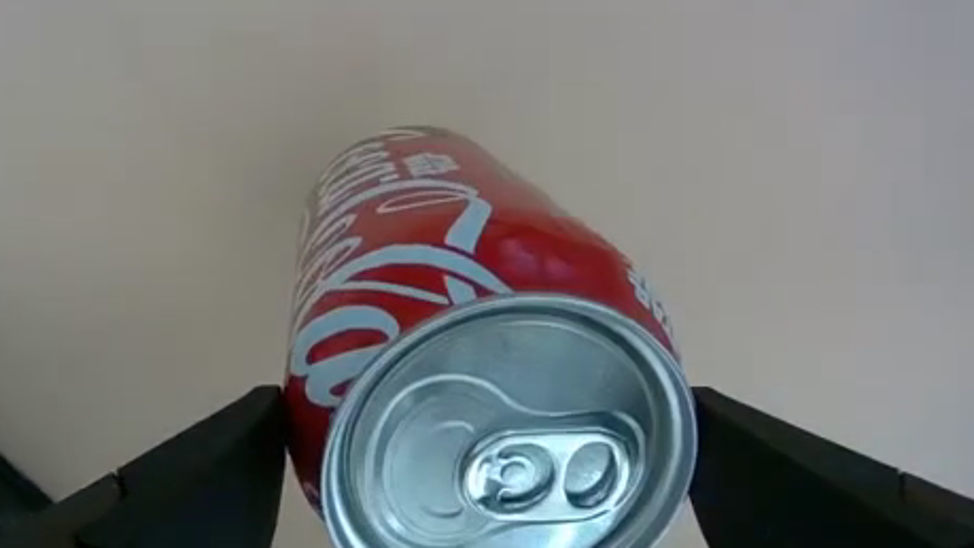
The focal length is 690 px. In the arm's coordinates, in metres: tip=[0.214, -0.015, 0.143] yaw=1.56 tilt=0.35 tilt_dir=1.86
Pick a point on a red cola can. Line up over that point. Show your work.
Red cola can: at (491, 396)
Where the gripper would land: (483, 420)
Error right in the picture ≈ -0.006 m
Error up in the picture ≈ 0.011 m
Picture right, in the arm's axes = (cos(yaw), sin(yaw)) = (cos(1.56), sin(1.56)) = (0.011, 1.000)
Picture up, in the arm's axes = (-sin(yaw), cos(yaw)) = (-1.000, 0.011)
Move = error right * picture right + error up * picture up = -0.006 * (0.011, 1.000) + 0.011 * (-1.000, 0.011) = (-0.011, -0.006) m
Goal = tip + move = (0.214, -0.015) + (-0.011, -0.006) = (0.203, -0.021) m
Distance to move = sqrt((-0.011)^2 + (-0.006)^2) = 0.013 m
Already lined up (within 0.02 m)? 0.013 < 0.02, so yes
